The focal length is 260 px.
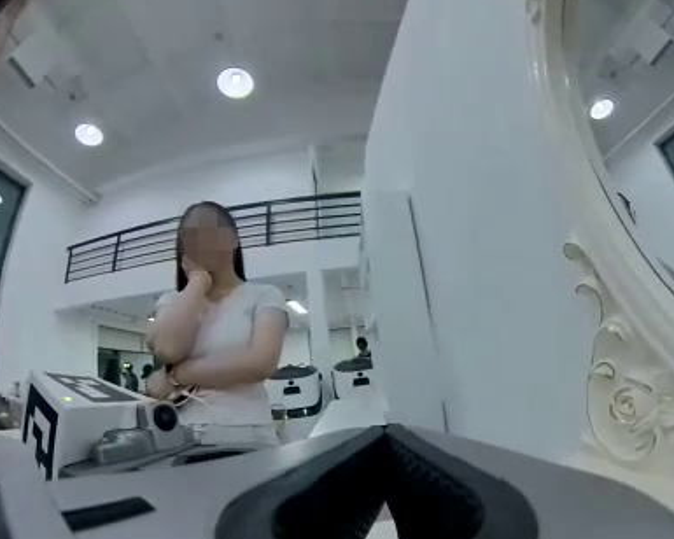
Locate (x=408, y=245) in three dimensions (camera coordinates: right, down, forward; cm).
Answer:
(34.4, -11.9, 124.5)

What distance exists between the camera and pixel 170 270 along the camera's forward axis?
3732 millimetres

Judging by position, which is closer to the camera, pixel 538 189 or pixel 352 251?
pixel 538 189

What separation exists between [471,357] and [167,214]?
197.66 inches

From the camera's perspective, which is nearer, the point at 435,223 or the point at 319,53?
the point at 435,223

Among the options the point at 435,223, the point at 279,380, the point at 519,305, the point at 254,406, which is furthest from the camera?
the point at 279,380

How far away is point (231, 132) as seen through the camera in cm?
435.4

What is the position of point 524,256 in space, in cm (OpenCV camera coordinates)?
(34.3, -3.1, 41.3)

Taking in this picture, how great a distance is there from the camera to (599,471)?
0.18 meters

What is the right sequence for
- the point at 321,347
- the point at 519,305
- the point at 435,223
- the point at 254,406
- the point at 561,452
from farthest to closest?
the point at 321,347 > the point at 435,223 > the point at 254,406 > the point at 519,305 > the point at 561,452

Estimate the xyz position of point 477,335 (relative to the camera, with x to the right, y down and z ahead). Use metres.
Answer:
(0.389, 0.182, 0.654)

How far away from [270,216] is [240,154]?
160.0 cm

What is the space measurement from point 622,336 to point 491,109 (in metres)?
0.50

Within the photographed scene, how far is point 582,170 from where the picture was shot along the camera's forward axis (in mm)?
256

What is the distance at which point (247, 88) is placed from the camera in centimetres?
365.2

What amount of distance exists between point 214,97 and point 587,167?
5.14m

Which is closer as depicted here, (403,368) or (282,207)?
(403,368)

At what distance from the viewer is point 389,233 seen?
127.9 cm

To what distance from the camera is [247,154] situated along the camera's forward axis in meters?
4.68

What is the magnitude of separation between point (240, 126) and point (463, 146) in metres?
4.69

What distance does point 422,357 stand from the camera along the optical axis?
3.534 ft

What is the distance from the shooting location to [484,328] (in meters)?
0.61

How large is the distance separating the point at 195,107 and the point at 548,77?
5.22 meters
